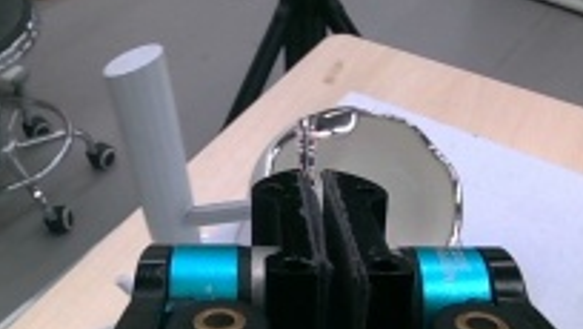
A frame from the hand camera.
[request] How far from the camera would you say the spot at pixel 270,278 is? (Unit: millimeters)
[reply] 80 mm
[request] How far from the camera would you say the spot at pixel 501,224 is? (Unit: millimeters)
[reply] 488 mm
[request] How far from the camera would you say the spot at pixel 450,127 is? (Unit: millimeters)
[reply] 574 mm
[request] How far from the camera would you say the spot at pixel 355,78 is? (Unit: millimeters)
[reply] 663 mm
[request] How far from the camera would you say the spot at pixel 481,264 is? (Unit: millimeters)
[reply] 83 mm
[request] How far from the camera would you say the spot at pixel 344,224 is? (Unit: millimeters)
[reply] 91 mm
